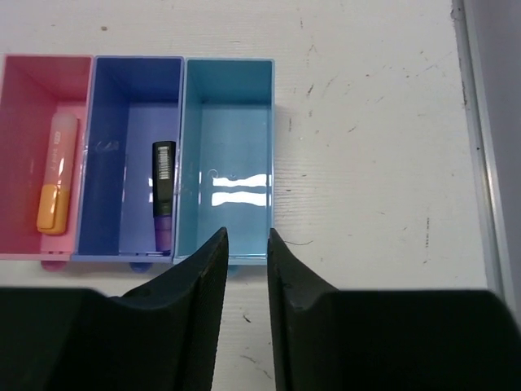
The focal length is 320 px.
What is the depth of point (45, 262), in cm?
26.1
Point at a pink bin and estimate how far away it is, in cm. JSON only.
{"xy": [24, 90], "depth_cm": 27.8}
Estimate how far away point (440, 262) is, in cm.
30.5
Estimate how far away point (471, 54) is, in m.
0.349
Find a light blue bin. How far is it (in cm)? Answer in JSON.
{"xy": [229, 131], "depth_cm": 32.1}
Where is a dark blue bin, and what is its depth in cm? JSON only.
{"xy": [115, 90], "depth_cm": 29.2}
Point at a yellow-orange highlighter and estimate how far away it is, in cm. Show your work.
Position in the image: (57, 183)
Opposite edges: (50, 234), (65, 112)
Apparent span = √((65 − 50)² + (234 − 112)²) = 123 px
Actual span ≈ 12.0 cm
Depth = focal length × actual span / apparent span = 320 × 12.0 / 123 = 31.2 cm
